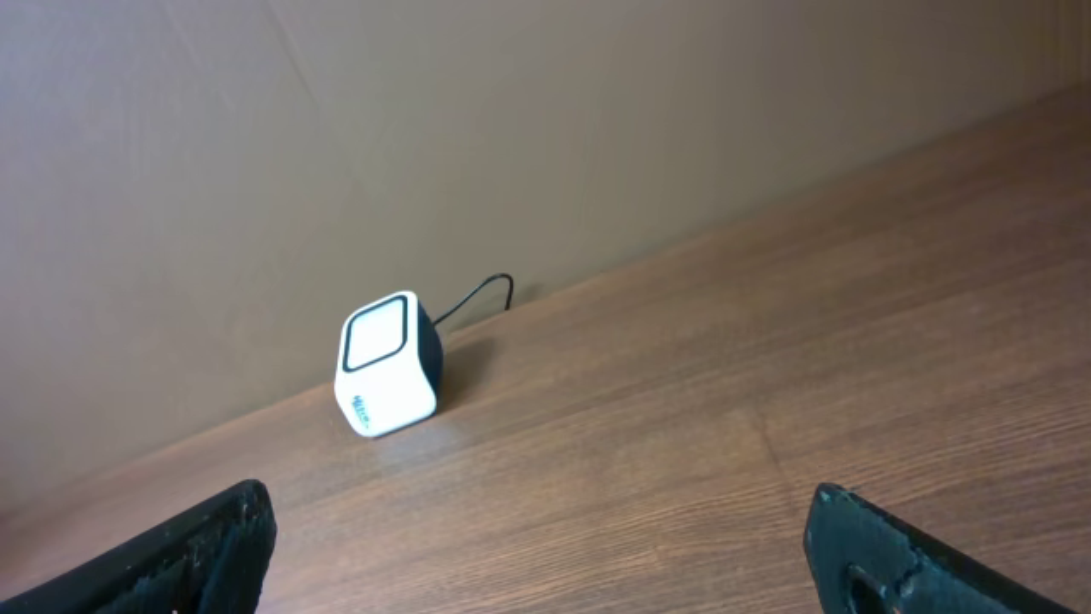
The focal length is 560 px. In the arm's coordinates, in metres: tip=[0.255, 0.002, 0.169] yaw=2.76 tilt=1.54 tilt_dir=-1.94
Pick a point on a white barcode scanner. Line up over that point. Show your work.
White barcode scanner: at (392, 350)
Spot straight below the gripper: below the image
Error right in the image: about -0.203 m
Error up in the image: about 0.369 m
Image right, in the arm's axes = (cos(yaw), sin(yaw)) = (cos(2.76), sin(2.76)) = (-0.928, 0.372)
Image up, in the arm's axes = (-sin(yaw), cos(yaw)) = (-0.372, -0.928)
Move = error right * image right + error up * image up = -0.203 * (-0.928, 0.372) + 0.369 * (-0.372, -0.928) = (0.051, -0.418) m
Goal = tip + move = (0.255, 0.002) + (0.051, -0.418) = (0.306, -0.416) m
Length of the move = sqrt(0.051^2 + (-0.418)^2) = 0.421 m
Already lined up (within 0.02 m)? 0.421 >= 0.02, so no
